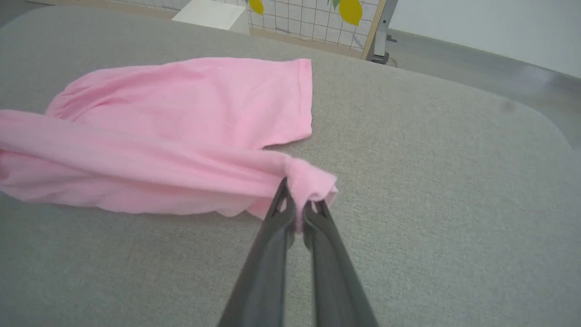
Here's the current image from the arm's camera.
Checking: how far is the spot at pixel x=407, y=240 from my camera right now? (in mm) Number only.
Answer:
225
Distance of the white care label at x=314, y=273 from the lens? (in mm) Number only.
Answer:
not in this picture
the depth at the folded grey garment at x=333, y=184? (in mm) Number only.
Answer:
not in frame
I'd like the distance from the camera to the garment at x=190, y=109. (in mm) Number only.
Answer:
279
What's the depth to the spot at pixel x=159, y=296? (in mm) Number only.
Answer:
199
